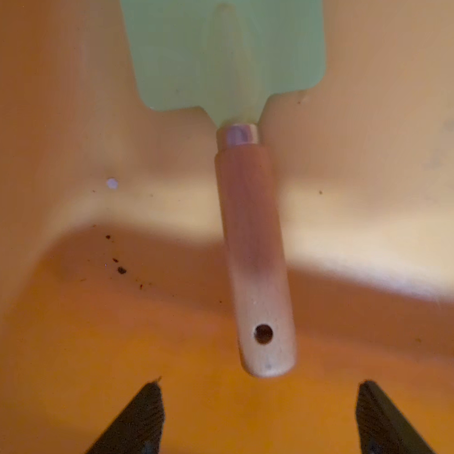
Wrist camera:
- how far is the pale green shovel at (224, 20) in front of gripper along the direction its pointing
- about 73 mm
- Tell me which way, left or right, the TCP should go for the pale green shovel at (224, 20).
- left
